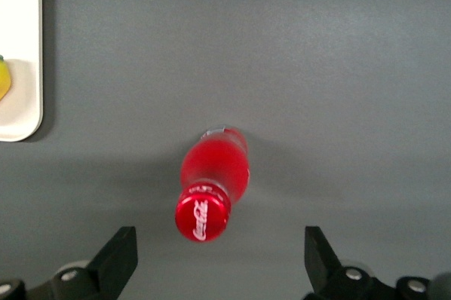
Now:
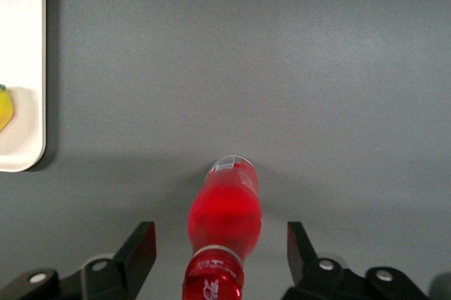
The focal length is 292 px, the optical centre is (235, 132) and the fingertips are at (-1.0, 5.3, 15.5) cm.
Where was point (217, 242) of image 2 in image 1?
[207, 176]
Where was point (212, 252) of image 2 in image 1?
[202, 182]
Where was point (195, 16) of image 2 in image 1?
out of view
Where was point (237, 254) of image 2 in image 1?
[225, 190]
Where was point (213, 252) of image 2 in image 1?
[202, 182]
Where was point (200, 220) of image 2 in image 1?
[191, 165]
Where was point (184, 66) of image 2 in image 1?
[176, 39]
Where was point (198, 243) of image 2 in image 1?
[190, 180]
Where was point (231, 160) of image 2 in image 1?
[222, 127]
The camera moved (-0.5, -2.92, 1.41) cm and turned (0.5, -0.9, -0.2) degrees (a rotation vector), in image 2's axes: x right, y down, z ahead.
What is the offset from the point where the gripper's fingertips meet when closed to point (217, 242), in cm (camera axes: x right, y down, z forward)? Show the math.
Match in image 1: (207, 176)
Lens distortion: small
Corrected for the turn = (207, 176) rotated by (-0.5, 0.9, 0.2) degrees = (211, 178)
Shift in y = 178 - 242 = -64 px
Pixels from centre = 178 - 132 = 46 px
Depth = (focal length * move down - pixels from centre * move ahead) / shift = (292 * (-2.92) - 46 * 1.41) / (-64) = (-852.64 - 64.86) / (-64) = -917.5 / (-64) = 14.3 cm
Right of the camera = (x - centre x) * depth / focal length = (217 - 235) * 14.3 / 292 = -0.9 cm
Down from the camera = (y - centre y) * depth / focal length = (242 - 132) * 14.3 / 292 = 5.4 cm
Offset = (right, down, depth) - fingertips = (-0.9, 5.4, 14.3) - (-1.0, 5.3, 15.5) = (0.1, 0.1, -1.2) cm
Between the fingers? yes
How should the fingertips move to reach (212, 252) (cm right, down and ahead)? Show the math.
Match in image 1: (202, 182)
Lens distortion: small
Corrected for the turn = (202, 182) rotated by (-0.5, 0.9, 0.2) degrees = (206, 184)
Shift in y = 184 - 252 = -68 px
Pixels from centre = 184 - 132 = 52 px
Depth = (focal length * move down - pixels from centre * move ahead) / shift = (292 * (-2.92) - 52 * 1.41) / (-68) = (-852.64 - 73.32) / (-68) = -925.96 / (-68) = 13.6 cm
Right of the camera = (x - centre x) * depth / focal length = (212 - 235) * 13.6 / 292 = -1.1 cm
Down from the camera = (y - centre y) * depth / focal length = (252 - 132) * 13.6 / 292 = 5.6 cm
Offset = (right, down, depth) - fingertips = (-1.1, 5.6, 13.6) - (-1.0, 5.3, 15.5) = (-0.1, 0.3, -1.9) cm
Between the fingers? yes
